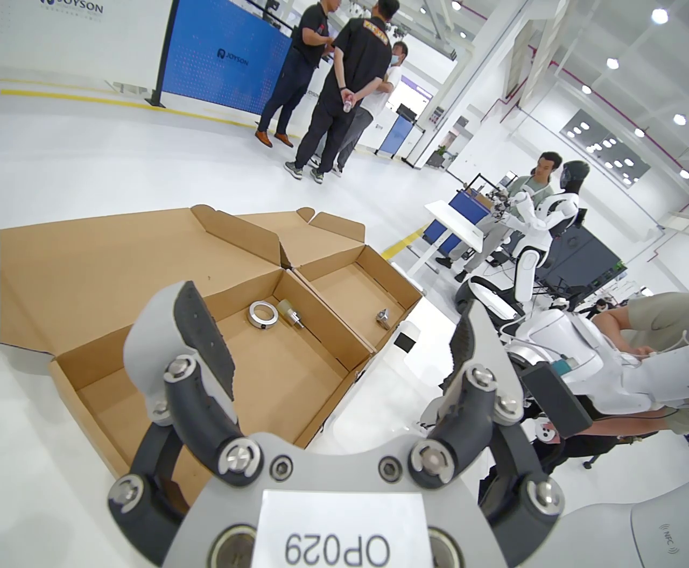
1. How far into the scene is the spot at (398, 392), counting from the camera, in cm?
about 47.8 centimetres
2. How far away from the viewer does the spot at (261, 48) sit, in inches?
about 101.6 inches
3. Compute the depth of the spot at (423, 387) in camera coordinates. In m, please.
about 0.527 metres
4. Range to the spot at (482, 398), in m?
about 0.075 metres
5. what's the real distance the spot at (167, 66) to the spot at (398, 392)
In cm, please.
about 317.2 centimetres
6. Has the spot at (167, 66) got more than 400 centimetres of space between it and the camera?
no
